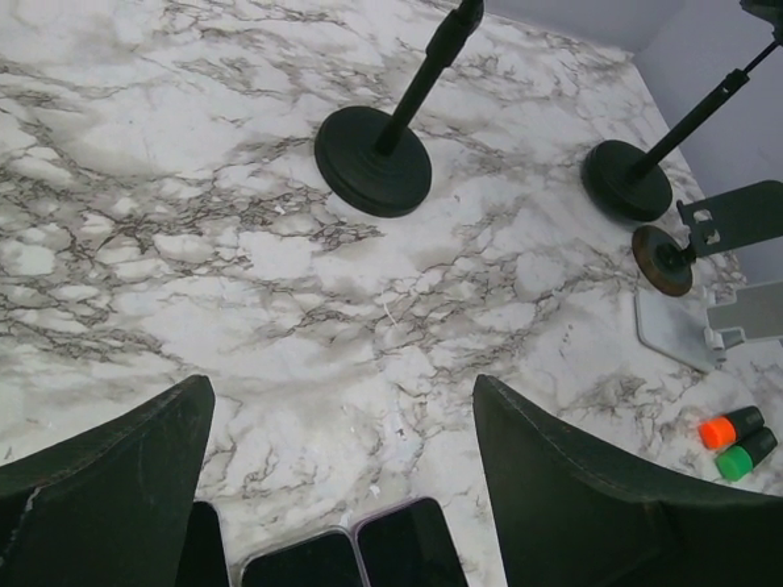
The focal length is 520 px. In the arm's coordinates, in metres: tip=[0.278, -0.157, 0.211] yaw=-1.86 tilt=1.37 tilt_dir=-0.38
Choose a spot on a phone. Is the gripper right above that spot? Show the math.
Phone: at (407, 549)
Going straight down, the gripper lands at: (214, 489)
Error right in the image ≈ 0.126 m
Error up in the image ≈ -0.030 m
Image right, in the arm's axes = (cos(yaw), sin(yaw)) = (cos(-1.86), sin(-1.86)) = (-0.285, -0.958)
Image up, in the arm's axes = (-sin(yaw), cos(yaw)) = (0.958, -0.285)
Move = error right · image right + error up · image up = 0.126 · (-0.285, -0.958) + (-0.030) · (0.958, -0.285) = (-0.065, -0.112) m
Target = tip + move = (0.278, -0.157) + (-0.065, -0.112) = (0.213, -0.269) m
Length of the move = √((-0.065)² + (-0.112)²) = 0.129 m
Lined up (within 0.02 m)? 0.129 ≥ 0.02, so no
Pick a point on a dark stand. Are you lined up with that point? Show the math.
Dark stand: at (371, 158)
Going straight down, the gripper lands at: (214, 489)
Error right in the image ≈ 0.091 m
Error up in the image ≈ 0.276 m
Image right, in the arm's axes = (cos(yaw), sin(yaw)) = (cos(-1.86), sin(-1.86)) = (-0.285, -0.958)
Image up, in the arm's axes = (-sin(yaw), cos(yaw)) = (0.958, -0.285)
Move = error right · image right + error up · image up = 0.091 · (-0.285, -0.958) + 0.276 · (0.958, -0.285) = (0.238, -0.166) m
Target = tip + move = (0.278, -0.157) + (0.238, -0.166) = (0.516, -0.323) m
Length of the move = √(0.238² + (-0.166)²) = 0.290 m
Lined up (within 0.02 m)? 0.290 ≥ 0.02, so no
